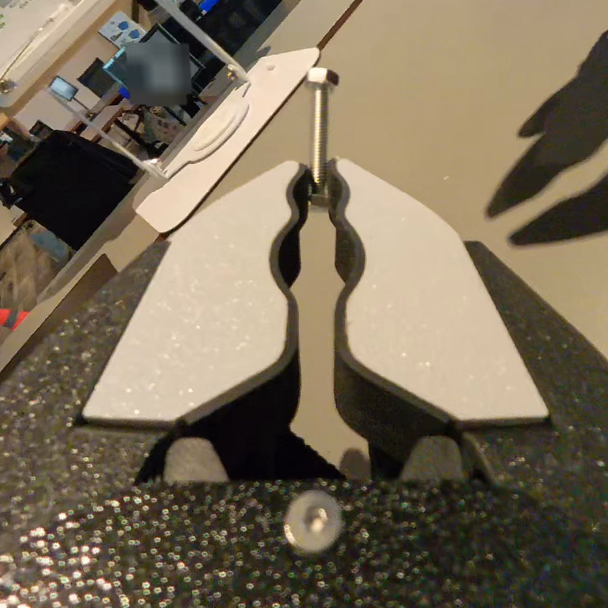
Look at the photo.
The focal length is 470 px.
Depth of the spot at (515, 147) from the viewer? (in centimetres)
19.5 centimetres
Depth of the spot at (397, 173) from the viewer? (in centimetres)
24.1 centimetres
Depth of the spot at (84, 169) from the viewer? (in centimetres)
251.4 centimetres
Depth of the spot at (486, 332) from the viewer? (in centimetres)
7.9 centimetres
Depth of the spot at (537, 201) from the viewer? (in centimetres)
17.6 centimetres
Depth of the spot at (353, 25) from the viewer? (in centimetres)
38.6 centimetres
